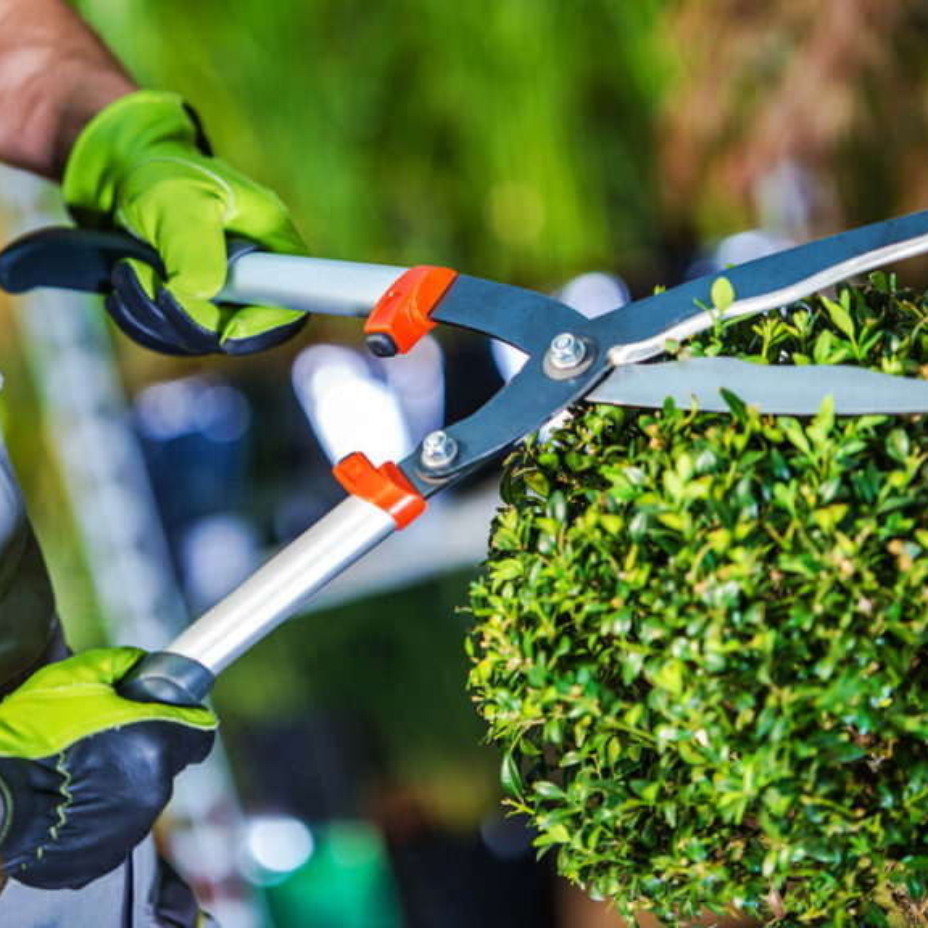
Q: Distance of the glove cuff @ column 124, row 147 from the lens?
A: 111.7 centimeters
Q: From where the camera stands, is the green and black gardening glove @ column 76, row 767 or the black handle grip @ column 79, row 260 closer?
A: The green and black gardening glove
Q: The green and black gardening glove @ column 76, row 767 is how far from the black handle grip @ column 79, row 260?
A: 34.9 centimeters
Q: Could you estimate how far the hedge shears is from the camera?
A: 91.1 centimeters
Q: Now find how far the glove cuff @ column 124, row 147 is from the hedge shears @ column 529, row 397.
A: 34.4 centimeters
